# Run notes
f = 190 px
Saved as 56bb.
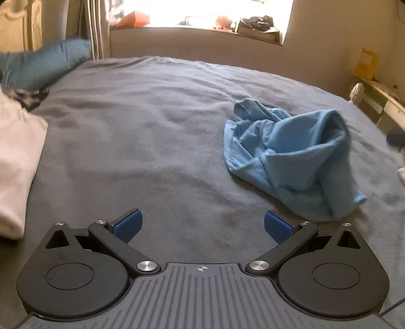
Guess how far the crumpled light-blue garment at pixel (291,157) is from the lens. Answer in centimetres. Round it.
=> 21 cm
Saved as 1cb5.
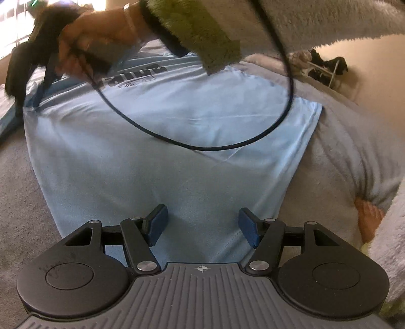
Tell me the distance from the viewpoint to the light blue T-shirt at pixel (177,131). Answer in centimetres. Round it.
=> 23 cm
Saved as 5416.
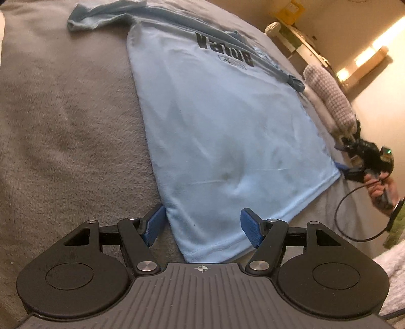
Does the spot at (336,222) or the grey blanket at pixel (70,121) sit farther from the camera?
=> the spot at (336,222)
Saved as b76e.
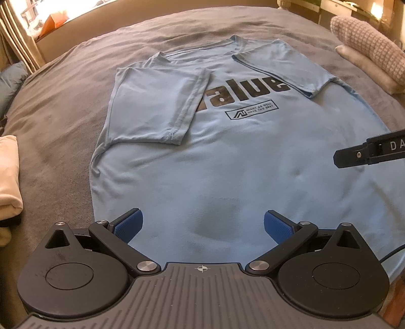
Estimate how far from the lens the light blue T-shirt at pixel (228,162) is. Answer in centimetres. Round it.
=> 22 cm
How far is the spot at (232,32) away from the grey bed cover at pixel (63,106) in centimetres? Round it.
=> 49 cm
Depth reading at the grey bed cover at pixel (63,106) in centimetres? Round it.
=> 33 cm
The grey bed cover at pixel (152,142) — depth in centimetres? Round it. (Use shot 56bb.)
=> 30 cm
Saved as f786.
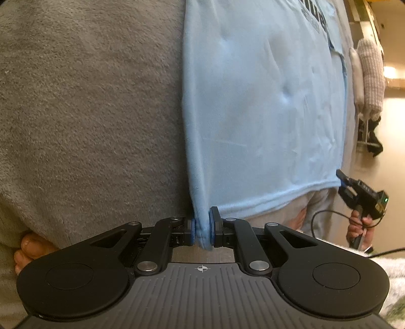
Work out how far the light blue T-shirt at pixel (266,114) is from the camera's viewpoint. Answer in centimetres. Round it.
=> 19 cm
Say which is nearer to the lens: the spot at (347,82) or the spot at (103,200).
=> the spot at (103,200)
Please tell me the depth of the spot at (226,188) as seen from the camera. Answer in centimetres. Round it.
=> 18 cm
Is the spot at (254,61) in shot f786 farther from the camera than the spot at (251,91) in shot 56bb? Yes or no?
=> no
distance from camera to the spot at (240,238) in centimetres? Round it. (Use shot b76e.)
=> 17 cm
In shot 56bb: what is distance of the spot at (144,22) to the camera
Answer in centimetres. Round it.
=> 117 cm
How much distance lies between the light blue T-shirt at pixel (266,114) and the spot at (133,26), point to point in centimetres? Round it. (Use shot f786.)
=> 15 cm
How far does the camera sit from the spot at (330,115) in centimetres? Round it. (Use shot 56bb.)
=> 20 cm
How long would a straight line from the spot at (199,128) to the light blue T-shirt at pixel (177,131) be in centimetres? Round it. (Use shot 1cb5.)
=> 3 cm
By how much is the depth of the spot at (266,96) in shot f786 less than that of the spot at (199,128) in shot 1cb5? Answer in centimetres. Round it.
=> 6 cm
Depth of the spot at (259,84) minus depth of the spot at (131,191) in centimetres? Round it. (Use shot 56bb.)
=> 37 cm
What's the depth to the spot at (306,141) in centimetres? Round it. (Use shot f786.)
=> 26 cm
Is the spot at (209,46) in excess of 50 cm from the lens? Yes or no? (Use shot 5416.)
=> no
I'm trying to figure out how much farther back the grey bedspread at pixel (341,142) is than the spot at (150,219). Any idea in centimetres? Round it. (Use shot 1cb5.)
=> 18 cm
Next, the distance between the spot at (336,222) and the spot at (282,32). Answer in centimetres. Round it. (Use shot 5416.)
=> 173 cm
